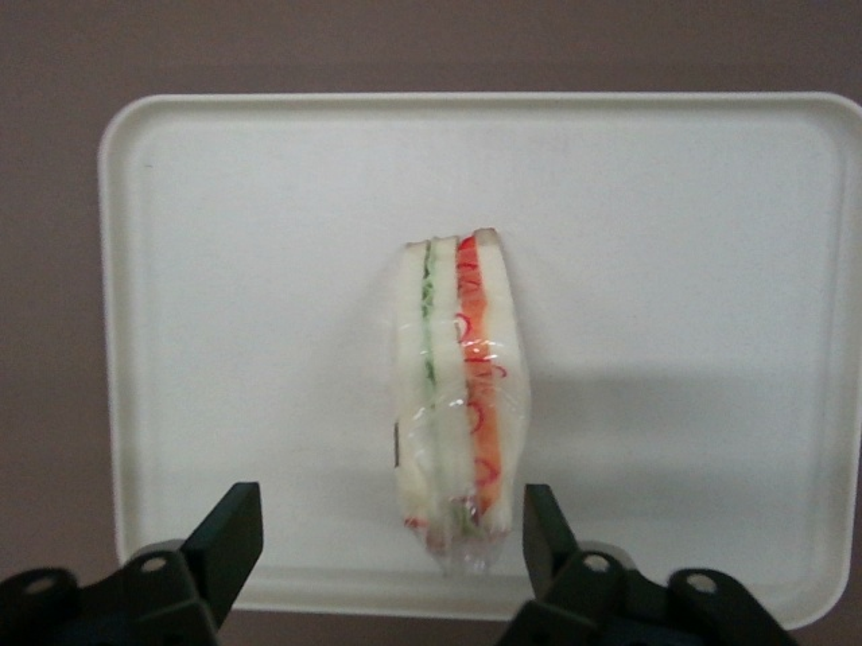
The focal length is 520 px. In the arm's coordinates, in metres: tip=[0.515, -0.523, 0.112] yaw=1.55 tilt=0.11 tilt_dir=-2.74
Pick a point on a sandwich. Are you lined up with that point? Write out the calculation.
Sandwich: at (457, 417)
Going straight down, the gripper lands at: (403, 473)
Gap right in the image ≈ 0.020 m
Gap up in the image ≈ 0.019 m
Image right, in the arm's axes = (cos(yaw), sin(yaw)) = (cos(1.55), sin(1.55)) = (0.021, 1.000)
Image up, in the arm's axes = (-sin(yaw), cos(yaw)) = (-1.000, 0.021)
Move = gap right × image right + gap up × image up = 0.020 × (0.021, 1.000) + 0.019 × (-1.000, 0.021) = (-0.019, 0.020) m
Goal = tip + move = (0.515, -0.523) + (-0.019, 0.020) = (0.496, -0.503) m
Length of the move = √((-0.019)² + 0.020²) = 0.028 m
Lined up (within 0.02 m)? 0.028 ≥ 0.02, so no
